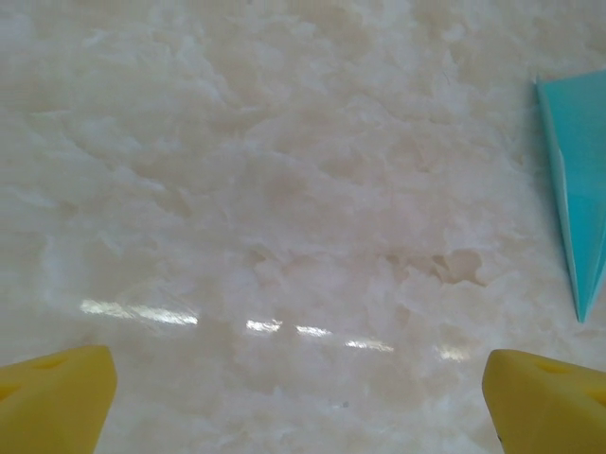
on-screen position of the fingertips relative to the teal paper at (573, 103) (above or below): below
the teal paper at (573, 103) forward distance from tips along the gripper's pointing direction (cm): 24
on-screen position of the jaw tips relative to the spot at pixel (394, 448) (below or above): above
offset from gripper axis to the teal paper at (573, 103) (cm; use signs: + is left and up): -21, 3
